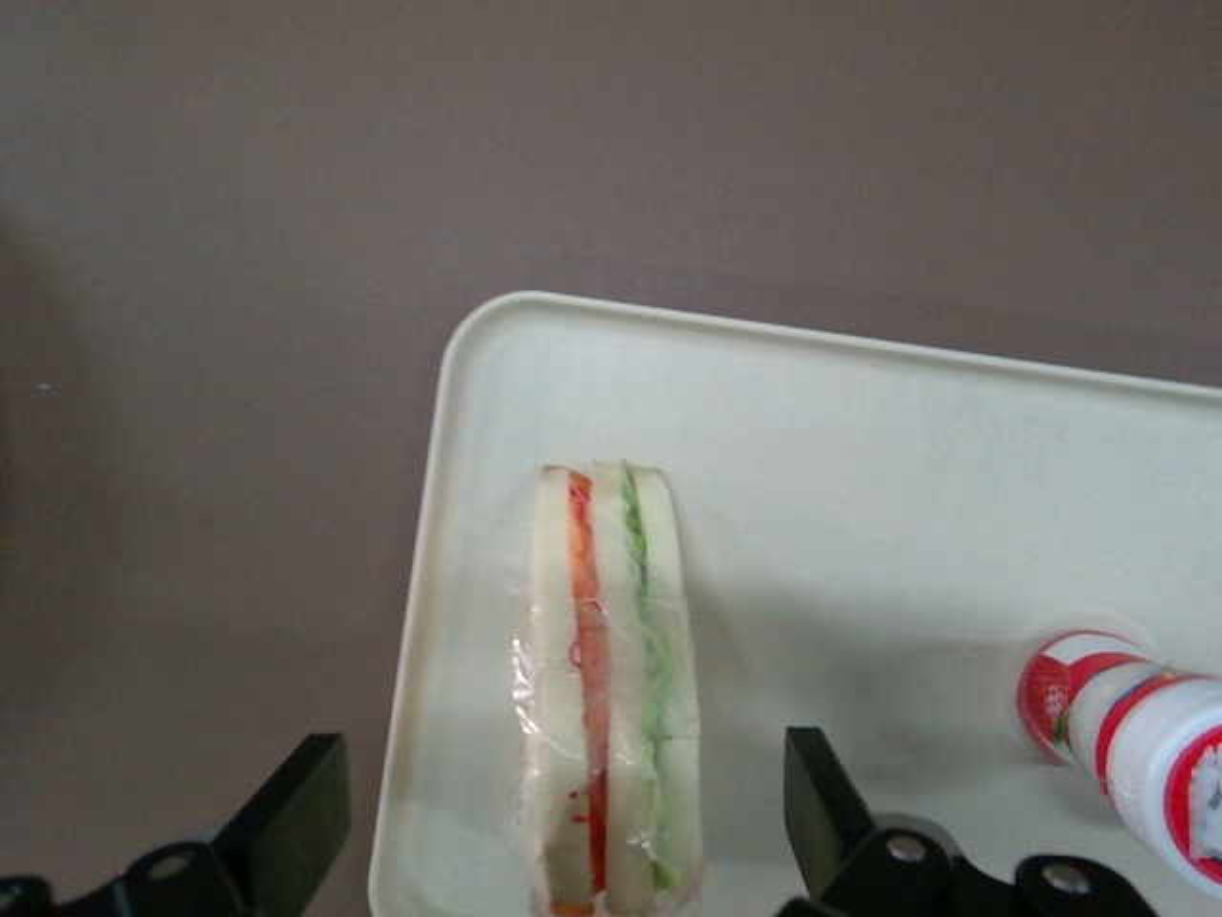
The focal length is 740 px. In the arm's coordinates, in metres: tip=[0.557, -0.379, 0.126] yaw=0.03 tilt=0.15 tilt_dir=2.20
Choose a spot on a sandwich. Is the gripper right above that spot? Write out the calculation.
Sandwich: at (611, 688)
Where the gripper would land: (592, 634)
Gap right in the image: about 0.007 m
Gap up in the image: about -0.012 m
Image right, in the arm's axes = (cos(yaw), sin(yaw)) = (cos(0.03), sin(0.03)) = (1.000, 0.030)
Image up, in the arm's axes = (-sin(yaw), cos(yaw)) = (-0.030, 1.000)
Move = gap right * image right + gap up * image up = 0.007 * (1.000, 0.030) + (-0.012) * (-0.030, 1.000) = (0.007, -0.012) m
Target = tip + move = (0.557, -0.379) + (0.007, -0.012) = (0.564, -0.391) m
Length of the move = sqrt(0.007^2 + (-0.012)^2) = 0.014 m
Lined up (within 0.02 m)? 0.014 < 0.02, so yes
